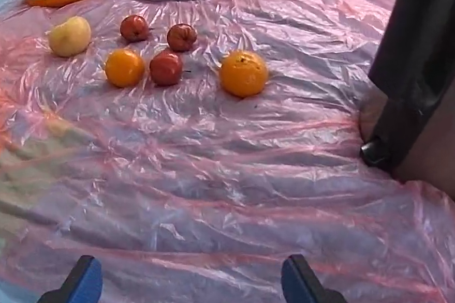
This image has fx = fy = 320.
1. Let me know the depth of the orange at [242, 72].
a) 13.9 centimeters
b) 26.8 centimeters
b
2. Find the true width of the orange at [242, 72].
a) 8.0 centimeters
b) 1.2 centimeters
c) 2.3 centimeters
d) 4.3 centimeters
d
